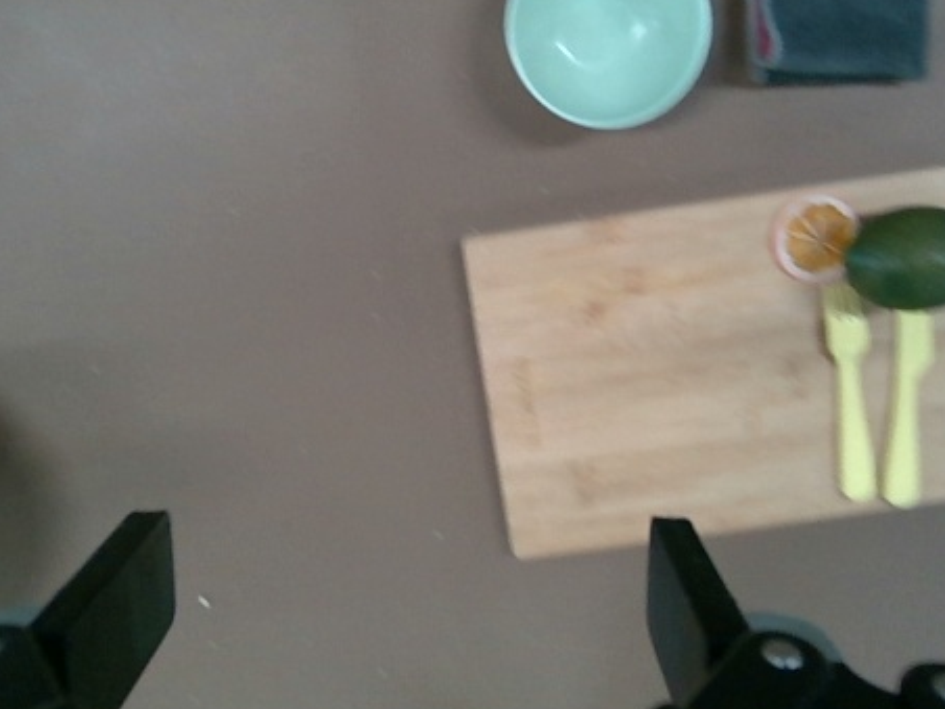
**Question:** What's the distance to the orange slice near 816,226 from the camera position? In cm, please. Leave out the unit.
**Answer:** 53.4

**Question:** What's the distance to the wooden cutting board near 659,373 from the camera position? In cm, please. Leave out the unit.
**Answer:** 55.9

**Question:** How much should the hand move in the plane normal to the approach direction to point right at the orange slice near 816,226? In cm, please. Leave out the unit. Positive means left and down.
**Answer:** [-24.2, -2.7]

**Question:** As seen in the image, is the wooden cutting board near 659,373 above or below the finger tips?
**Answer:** above

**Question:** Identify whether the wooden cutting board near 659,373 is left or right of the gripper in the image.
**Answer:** right

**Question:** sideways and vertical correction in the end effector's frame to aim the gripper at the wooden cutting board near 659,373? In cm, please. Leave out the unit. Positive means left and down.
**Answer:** [-14.4, 7.6]

